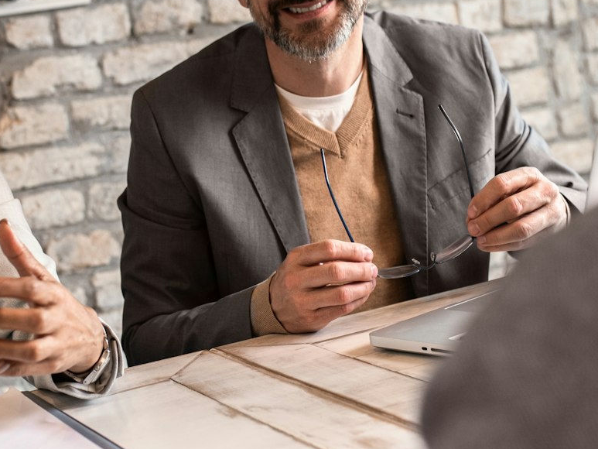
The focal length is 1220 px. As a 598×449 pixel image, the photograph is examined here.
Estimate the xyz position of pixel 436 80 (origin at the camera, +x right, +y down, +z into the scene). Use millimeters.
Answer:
(238, -253, 2192)

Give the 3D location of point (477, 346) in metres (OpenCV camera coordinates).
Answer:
(0.07, 0.05, 0.50)

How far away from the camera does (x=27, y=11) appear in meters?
2.86

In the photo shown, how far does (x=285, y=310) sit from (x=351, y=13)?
0.63 metres

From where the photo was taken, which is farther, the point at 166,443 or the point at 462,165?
the point at 462,165

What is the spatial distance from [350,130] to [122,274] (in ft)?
1.54

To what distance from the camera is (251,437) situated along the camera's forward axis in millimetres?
1305

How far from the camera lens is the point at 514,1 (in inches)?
137

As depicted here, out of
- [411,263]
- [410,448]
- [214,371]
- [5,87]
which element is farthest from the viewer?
[5,87]

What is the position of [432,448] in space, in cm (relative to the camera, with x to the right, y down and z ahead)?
(6, 9, 53)

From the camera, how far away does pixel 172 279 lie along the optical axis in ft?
6.73

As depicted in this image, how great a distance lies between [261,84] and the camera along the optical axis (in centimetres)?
212

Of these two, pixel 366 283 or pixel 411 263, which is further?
pixel 411 263

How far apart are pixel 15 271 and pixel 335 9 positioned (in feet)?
2.34

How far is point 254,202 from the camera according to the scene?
205cm

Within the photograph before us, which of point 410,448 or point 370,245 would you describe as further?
point 370,245

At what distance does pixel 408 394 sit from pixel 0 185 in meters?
0.80

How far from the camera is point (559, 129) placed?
3.58 metres

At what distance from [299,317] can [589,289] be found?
1.26m

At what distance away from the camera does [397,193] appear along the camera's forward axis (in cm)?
212

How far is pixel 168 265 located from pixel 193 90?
309 mm

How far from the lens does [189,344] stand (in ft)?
6.23

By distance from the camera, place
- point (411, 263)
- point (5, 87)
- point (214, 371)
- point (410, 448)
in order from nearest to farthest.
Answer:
point (410, 448) < point (214, 371) < point (411, 263) < point (5, 87)
